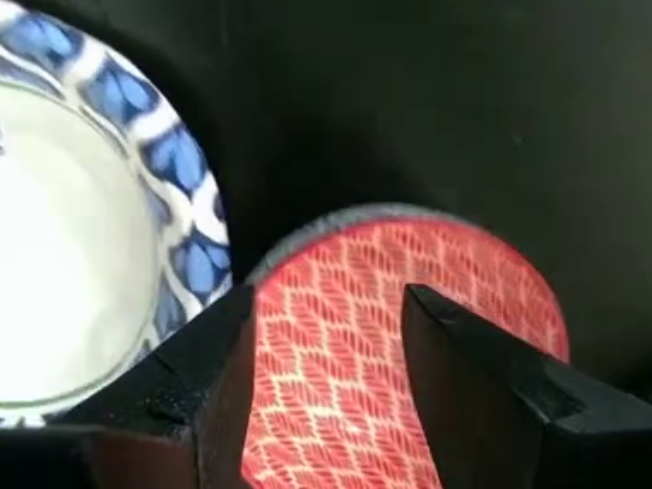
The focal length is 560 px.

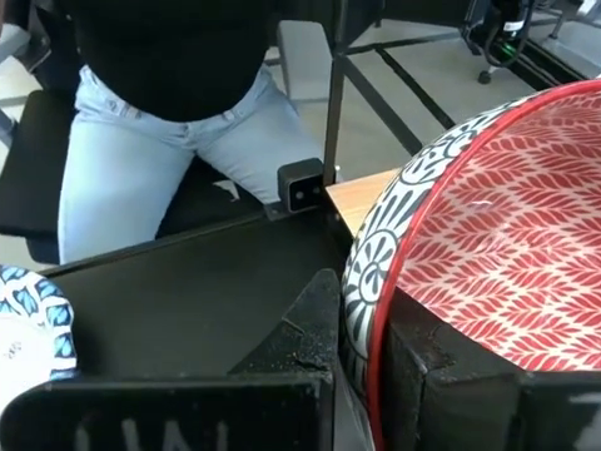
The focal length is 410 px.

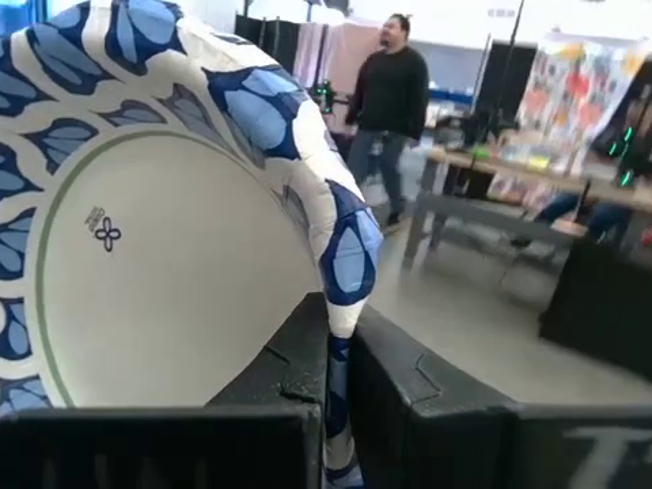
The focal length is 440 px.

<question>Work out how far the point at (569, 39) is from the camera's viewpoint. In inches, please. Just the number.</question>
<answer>134.7</answer>
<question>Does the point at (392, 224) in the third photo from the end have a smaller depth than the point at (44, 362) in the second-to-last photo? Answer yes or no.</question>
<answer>Yes.</answer>
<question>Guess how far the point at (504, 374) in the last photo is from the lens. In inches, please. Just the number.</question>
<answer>82.4</answer>
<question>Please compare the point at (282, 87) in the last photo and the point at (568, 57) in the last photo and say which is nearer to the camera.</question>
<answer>point at (282, 87) in the last photo</answer>
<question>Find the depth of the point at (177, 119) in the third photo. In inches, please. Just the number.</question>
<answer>5.1</answer>
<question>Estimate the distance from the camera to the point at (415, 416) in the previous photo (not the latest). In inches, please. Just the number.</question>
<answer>2.6</answer>
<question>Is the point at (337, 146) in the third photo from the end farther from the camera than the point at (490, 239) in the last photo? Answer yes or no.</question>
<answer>No.</answer>
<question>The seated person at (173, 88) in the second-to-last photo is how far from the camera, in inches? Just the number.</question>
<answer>26.0</answer>
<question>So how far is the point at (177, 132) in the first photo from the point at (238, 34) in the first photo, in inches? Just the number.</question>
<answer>2.2</answer>
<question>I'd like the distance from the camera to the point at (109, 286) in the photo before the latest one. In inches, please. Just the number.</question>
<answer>15.0</answer>
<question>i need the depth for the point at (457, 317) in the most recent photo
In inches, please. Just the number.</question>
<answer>99.7</answer>
